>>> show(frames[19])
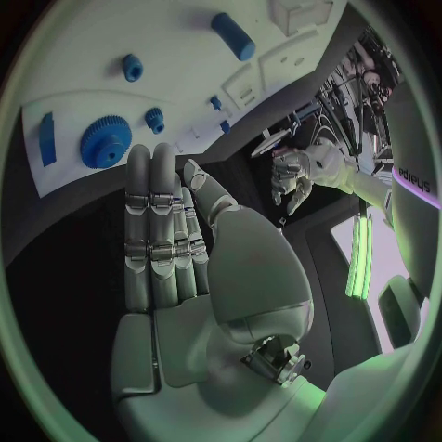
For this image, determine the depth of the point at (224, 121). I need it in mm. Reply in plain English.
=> Roughly 259 millimeters from the viewpoint.
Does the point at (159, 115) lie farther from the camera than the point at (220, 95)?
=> no
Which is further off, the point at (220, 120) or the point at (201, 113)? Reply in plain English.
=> Looks like the point at (220, 120).
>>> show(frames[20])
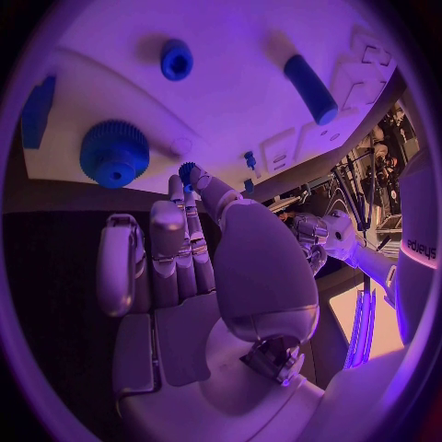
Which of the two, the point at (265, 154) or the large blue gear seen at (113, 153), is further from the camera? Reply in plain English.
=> That would be the point at (265, 154).
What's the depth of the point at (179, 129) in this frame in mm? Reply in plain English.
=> Somewhere near 93 millimeters.
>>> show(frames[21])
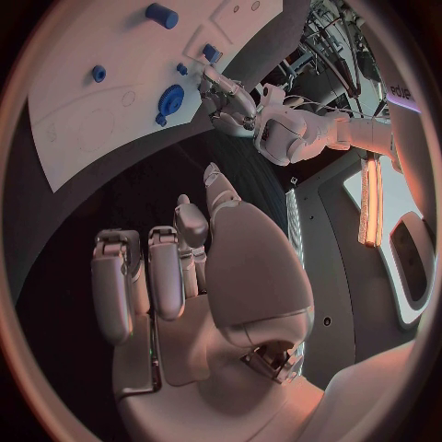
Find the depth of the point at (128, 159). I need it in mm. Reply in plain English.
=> 243 millimeters, roughly.
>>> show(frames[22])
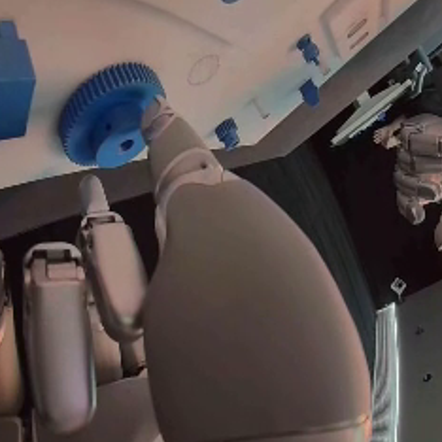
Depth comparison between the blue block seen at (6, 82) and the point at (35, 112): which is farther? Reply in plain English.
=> It would be the point at (35, 112).
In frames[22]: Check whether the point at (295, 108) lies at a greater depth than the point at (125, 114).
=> yes
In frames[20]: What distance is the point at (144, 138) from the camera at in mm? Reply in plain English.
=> 81 millimeters.
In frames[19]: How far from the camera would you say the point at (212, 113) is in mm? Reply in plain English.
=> The camera is 206 millimeters from the point at (212, 113).
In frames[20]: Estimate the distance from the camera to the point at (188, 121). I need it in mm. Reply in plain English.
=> 85 millimeters.
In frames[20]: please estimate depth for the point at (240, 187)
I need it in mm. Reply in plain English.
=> Approximately 296 millimeters.
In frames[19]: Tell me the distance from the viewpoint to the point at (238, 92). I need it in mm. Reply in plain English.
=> The camera is 167 millimeters from the point at (238, 92).
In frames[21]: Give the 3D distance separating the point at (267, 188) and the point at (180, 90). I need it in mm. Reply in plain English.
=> Around 1896 millimeters.
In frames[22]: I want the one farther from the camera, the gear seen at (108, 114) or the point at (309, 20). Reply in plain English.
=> My answer is the point at (309, 20).
